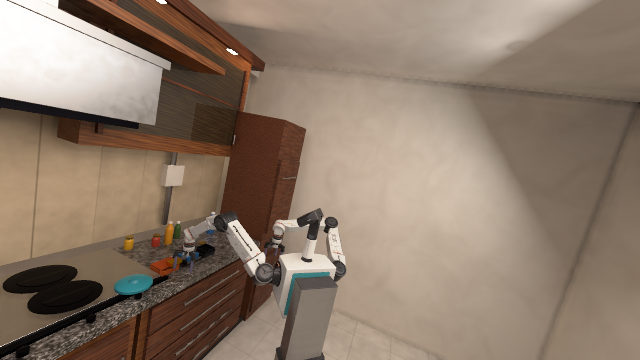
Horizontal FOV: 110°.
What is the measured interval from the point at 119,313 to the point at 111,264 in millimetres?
463

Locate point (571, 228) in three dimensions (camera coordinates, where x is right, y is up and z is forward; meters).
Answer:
(2.386, -0.460, 2.137)

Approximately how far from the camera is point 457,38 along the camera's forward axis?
1.656 meters

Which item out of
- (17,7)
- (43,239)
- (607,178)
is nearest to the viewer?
(17,7)

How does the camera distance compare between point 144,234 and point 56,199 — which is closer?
point 56,199

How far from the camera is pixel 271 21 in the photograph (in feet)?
6.584

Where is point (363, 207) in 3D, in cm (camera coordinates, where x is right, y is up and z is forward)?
(53.6, -33.9, 277.3)

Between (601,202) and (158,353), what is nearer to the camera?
(158,353)

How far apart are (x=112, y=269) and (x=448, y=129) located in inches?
121.97

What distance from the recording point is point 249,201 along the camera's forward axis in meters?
2.375

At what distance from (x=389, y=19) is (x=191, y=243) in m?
2.087

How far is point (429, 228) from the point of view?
8.332ft

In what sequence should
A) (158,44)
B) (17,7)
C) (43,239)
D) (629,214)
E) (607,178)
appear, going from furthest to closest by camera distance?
(607,178) → (629,214) → (43,239) → (158,44) → (17,7)

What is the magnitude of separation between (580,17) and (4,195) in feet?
10.995

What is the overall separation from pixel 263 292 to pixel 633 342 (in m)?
3.029

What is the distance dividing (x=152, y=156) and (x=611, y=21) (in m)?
3.195

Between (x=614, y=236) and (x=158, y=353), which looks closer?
(x=158, y=353)

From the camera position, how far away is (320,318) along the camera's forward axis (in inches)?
46.80

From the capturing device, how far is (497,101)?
228.7 centimetres

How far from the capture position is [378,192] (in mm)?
2707

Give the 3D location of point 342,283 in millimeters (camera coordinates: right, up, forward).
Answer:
(290, -1332, 2900)

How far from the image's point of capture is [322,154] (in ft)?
9.578

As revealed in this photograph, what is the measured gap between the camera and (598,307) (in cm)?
183.3
